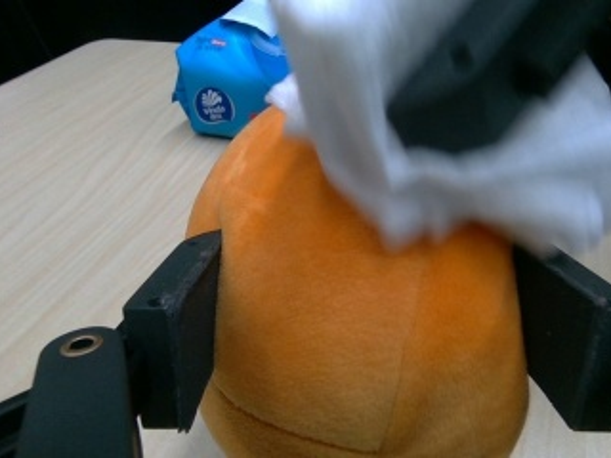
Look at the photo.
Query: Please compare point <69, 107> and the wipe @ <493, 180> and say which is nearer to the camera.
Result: The wipe @ <493, 180>, it seems.
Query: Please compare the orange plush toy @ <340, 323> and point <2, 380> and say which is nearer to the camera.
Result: The orange plush toy @ <340, 323>, it seems.
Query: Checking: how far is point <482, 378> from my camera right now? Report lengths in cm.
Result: Estimated at 7.0 centimetres.
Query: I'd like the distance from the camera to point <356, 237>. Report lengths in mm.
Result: I'd estimate 71 millimetres.
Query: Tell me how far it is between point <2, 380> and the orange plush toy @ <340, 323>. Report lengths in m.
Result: That's roughly 0.201 metres.
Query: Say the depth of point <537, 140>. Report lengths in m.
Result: I'd estimate 0.063 metres.
